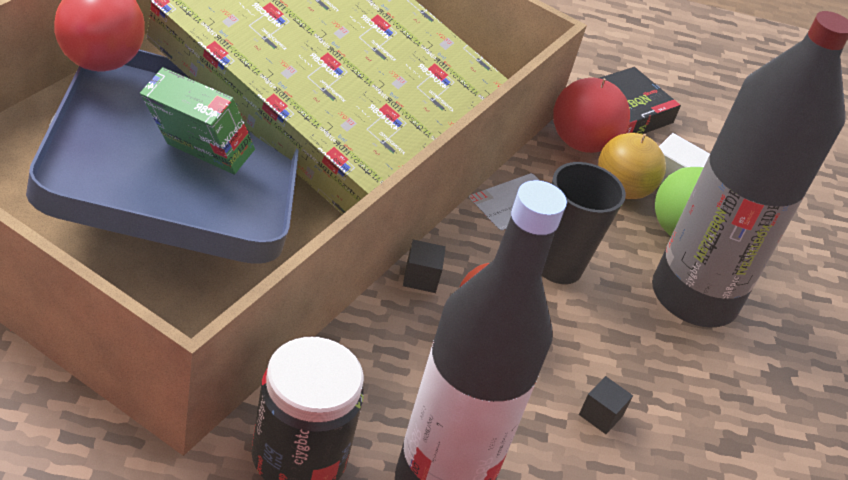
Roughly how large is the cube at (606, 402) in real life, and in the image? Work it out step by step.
True size ≈ 3.8 cm
Edge pixels: (592, 423), (618, 386)
Size in pixels = sqrt((618 - 592)^2 + (423 - 386)^2) = 45 px
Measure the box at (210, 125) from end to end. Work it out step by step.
True size ≈ 10.5 cm
Edge pixels: (140, 93), (253, 145)
Size in pixels = sqrt((253 - 140)^2 + (145 - 93)^2) = 124 px
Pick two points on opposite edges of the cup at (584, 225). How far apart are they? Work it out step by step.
True size ≈ 10.7 cm
Edge pixels: (579, 278), (591, 164)
Size in pixels = sqrt((591 - 579)^2 + (278 - 164)^2) = 115 px
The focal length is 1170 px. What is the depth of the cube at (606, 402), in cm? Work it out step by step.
Distance = focal length * true size / size in pixels = 1170 * 3.8 / 45 = 98.8 cm
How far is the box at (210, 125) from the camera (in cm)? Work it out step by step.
Distance = focal length * true size / size in pixels = 1170 * 10.5 / 124 = 99.1 cm
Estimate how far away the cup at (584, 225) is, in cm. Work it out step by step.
Distance = focal length * true size / size in pixels = 1170 * 10.7 / 115 = 108.9 cm
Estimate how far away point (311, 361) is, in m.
0.835
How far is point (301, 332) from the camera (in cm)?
95.8
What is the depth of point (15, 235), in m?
0.852
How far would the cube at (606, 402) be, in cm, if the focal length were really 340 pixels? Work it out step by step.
Distance = focal length * true size / size in pixels = 340 * 3.8 / 45 = 28.7 cm
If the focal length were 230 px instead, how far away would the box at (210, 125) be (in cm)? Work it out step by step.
Distance = focal length * true size / size in pixels = 230 * 10.5 / 124 = 19.5 cm
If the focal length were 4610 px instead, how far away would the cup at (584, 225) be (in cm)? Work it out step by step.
Distance = focal length * true size / size in pixels = 4610 * 10.7 / 115 = 428.9 cm
